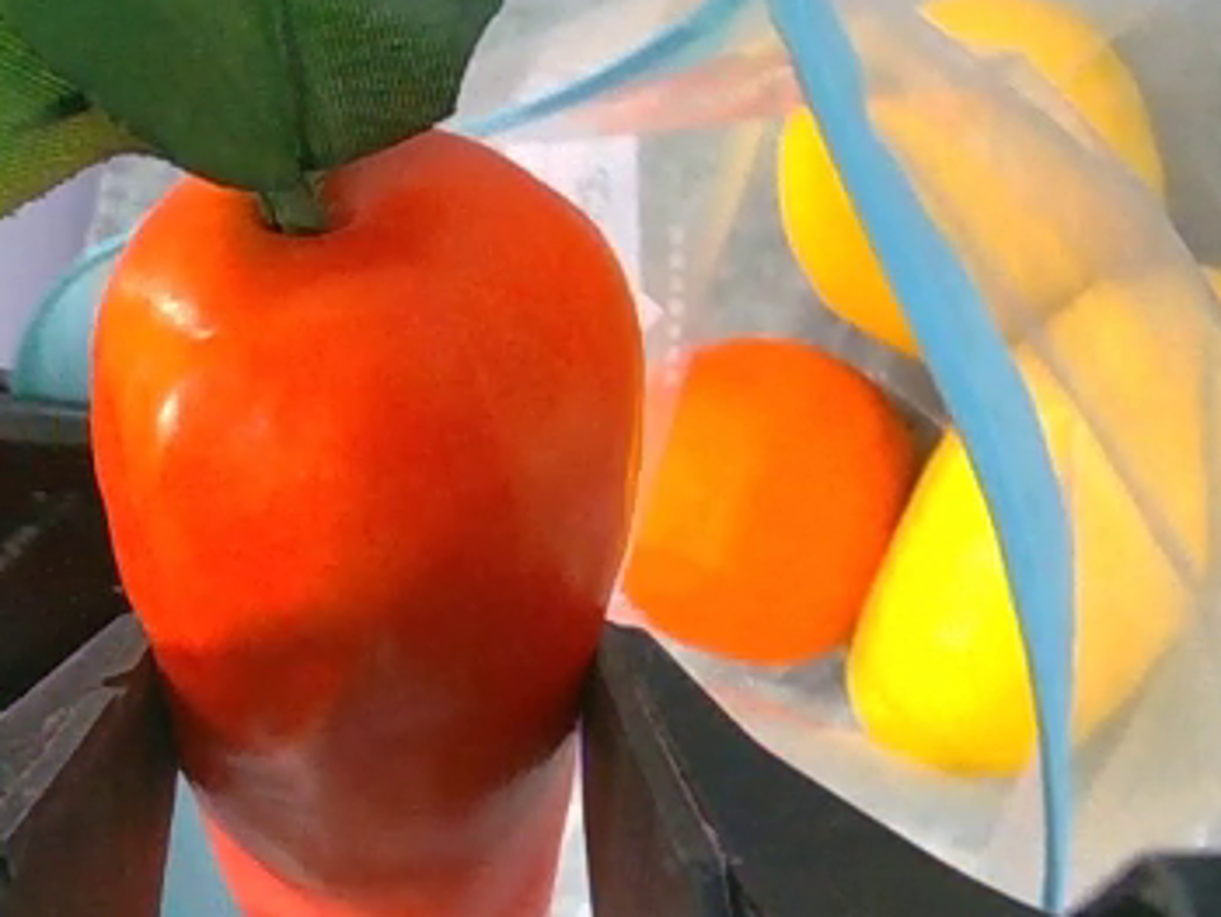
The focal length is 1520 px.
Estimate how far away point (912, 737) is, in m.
0.305
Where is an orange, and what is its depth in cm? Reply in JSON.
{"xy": [786, 451], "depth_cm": 32.8}
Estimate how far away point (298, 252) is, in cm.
10.5
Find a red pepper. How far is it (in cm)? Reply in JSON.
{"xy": [364, 381], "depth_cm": 10.4}
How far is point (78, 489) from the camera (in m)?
0.194
